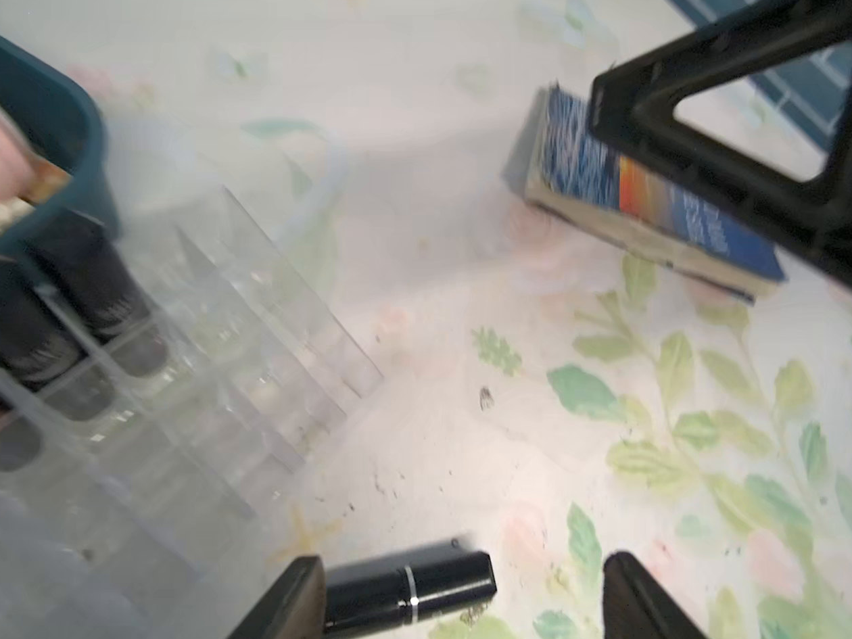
Q1. Measure how far the organizer at (33, 566) is from the gripper's fingertips.
A1. 7.3 in

Q2. How far in front of the end effector tip, along its axis, is the book at (592, 185)?
A2. 11.3 in

Q3. How far left or right of the fingertips is the book at (592, 185)?
A3. 3.9 in to the right

